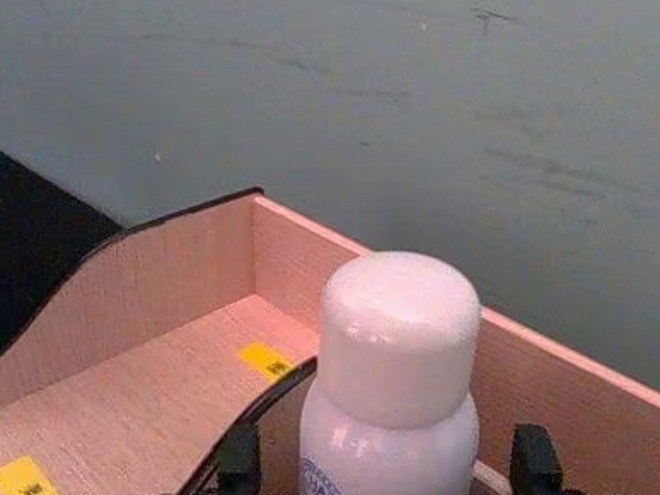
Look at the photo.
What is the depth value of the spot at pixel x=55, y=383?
Measured from the camera, the spot at pixel x=55, y=383 is 28.0 cm away.

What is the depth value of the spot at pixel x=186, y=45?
Measured from the camera, the spot at pixel x=186, y=45 is 44.4 cm away.

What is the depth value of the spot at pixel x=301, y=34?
Measured from the camera, the spot at pixel x=301, y=34 is 36.9 cm away.

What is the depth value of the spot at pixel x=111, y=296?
Measured from the camera, the spot at pixel x=111, y=296 is 28.4 cm away.

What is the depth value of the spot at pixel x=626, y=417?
Measured from the camera, the spot at pixel x=626, y=417 is 20.3 cm away.

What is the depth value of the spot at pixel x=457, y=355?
Measured from the camera, the spot at pixel x=457, y=355 is 13.9 cm away.

